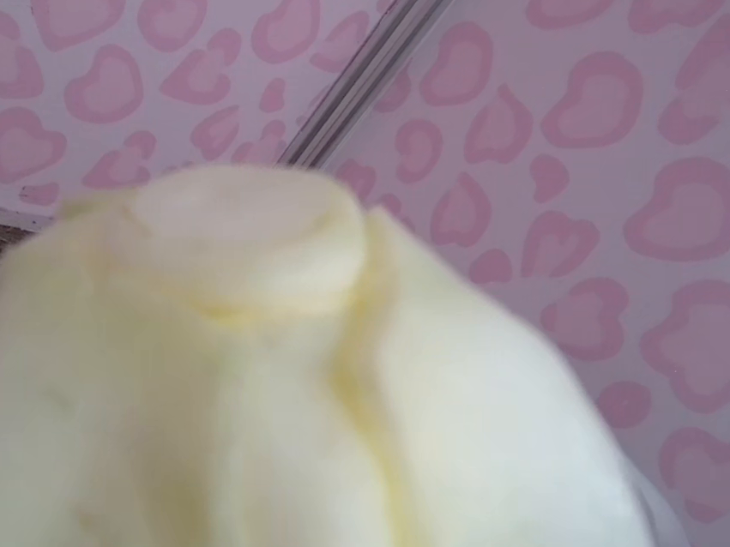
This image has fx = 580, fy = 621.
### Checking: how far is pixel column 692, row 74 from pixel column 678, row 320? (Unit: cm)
16.7 centimetres

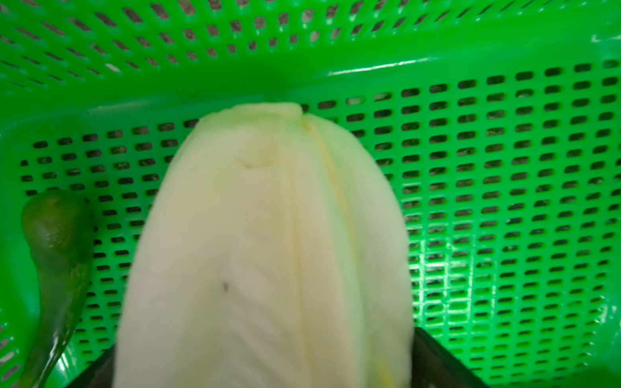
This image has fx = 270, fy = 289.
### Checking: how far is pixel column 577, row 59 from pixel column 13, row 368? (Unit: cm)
29.0 centimetres

